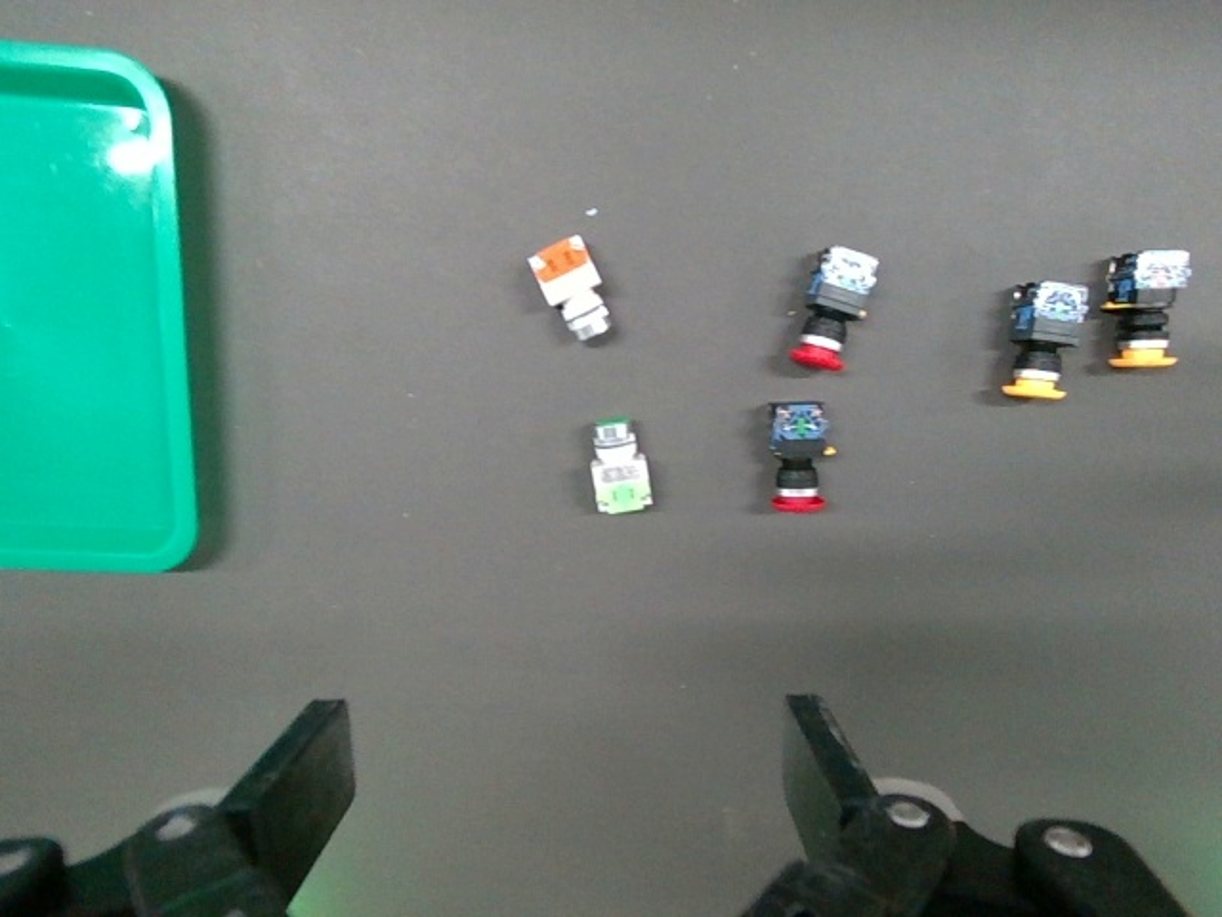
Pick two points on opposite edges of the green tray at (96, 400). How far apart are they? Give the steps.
Physical size: about 33.3 cm
Opposite edges: (98, 50), (98, 570)
Size in pixels = 570 - 50 = 520 px
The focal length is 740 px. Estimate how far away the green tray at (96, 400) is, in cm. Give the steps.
Depth = focal length * physical size / size in pixels = 740 * 33.3 / 520 = 47.4 cm
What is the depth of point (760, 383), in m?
0.526
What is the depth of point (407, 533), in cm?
53.9
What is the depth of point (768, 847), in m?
0.600
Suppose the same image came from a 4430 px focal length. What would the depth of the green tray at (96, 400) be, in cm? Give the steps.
Depth = focal length * physical size / size in pixels = 4430 * 33.3 / 520 = 283.7 cm
